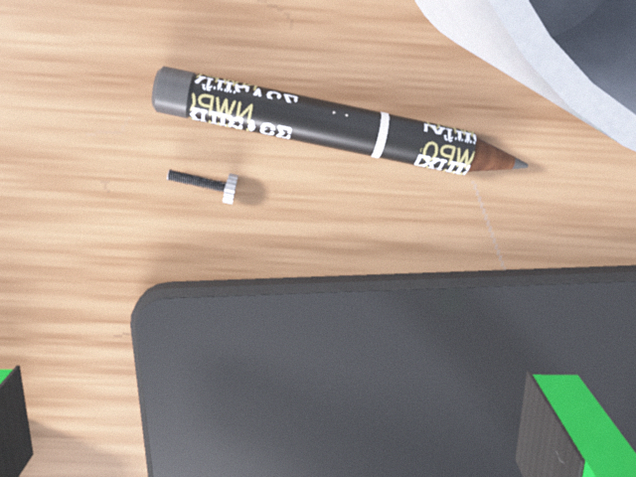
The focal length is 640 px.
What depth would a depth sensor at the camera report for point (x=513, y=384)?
Approx. 16.9 centimeters.
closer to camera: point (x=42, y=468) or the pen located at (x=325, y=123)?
The pen located at (x=325, y=123).
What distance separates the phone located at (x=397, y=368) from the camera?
Approx. 16.6 centimeters.
